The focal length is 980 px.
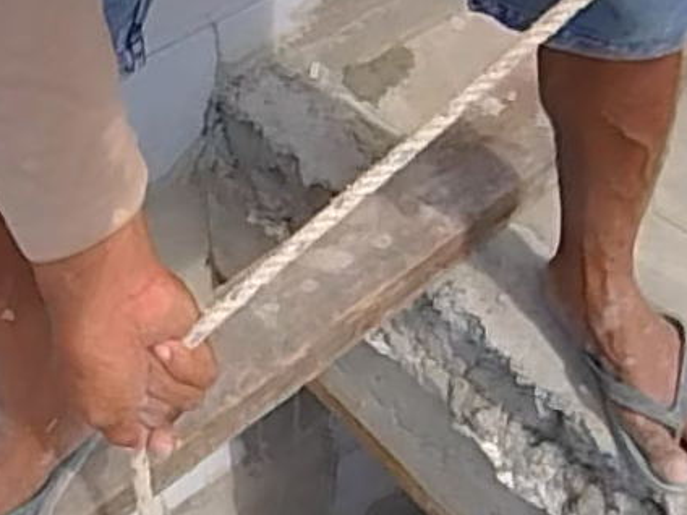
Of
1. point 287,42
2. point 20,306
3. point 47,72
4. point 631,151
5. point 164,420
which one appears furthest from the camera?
point 287,42

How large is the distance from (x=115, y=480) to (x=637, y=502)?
19.27 inches

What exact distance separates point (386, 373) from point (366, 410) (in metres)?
0.078

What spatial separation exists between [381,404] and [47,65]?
0.812 m

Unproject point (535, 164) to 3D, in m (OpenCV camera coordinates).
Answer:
(0.199, -0.097, 1.063)

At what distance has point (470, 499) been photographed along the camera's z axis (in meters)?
1.122

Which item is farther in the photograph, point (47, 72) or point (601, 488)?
point (601, 488)

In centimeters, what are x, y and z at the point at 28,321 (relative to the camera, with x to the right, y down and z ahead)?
(-23.9, 4.8, 72.5)

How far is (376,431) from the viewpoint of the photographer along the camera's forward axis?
47.99 inches

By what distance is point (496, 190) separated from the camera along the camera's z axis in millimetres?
1016

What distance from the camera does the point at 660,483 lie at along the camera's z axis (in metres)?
0.902

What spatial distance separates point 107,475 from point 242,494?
117.0cm

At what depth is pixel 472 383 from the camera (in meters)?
1.061

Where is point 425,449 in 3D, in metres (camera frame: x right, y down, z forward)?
(0.093, 0.223, 1.149)

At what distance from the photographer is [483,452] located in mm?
1054

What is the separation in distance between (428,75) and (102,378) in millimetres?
914

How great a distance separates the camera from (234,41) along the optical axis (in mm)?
1171

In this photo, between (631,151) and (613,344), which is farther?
(613,344)

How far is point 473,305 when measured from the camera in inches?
40.25

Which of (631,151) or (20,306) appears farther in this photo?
(631,151)

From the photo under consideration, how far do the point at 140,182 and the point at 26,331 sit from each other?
28.7cm

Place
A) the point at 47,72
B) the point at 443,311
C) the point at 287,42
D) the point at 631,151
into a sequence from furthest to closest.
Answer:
the point at 287,42
the point at 443,311
the point at 631,151
the point at 47,72

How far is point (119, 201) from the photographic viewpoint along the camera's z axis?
484mm
